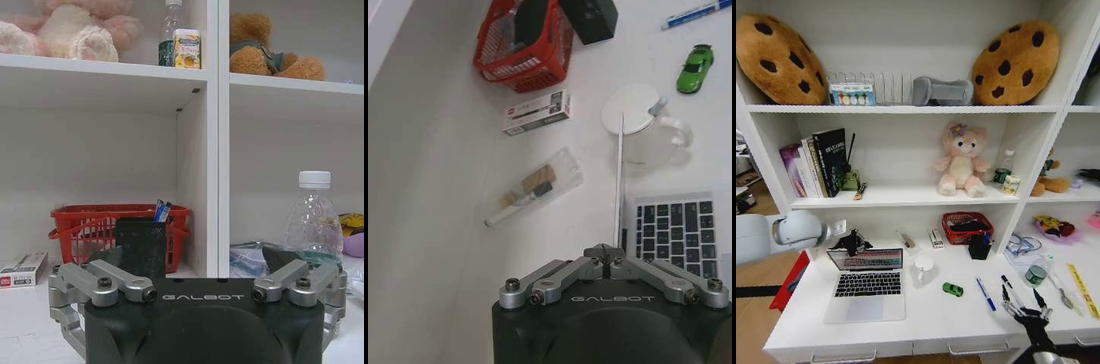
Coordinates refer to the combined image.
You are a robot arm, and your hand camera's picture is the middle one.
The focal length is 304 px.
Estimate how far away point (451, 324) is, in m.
0.503
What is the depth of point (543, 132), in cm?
59.7
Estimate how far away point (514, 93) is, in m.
0.676
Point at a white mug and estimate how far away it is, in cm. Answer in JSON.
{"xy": [636, 133], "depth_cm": 38.3}
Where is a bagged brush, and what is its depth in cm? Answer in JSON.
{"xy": [532, 186], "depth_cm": 52.8}
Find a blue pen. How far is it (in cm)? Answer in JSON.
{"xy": [703, 12], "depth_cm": 52.2}
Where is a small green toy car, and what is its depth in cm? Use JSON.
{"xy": [695, 68], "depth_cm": 46.8}
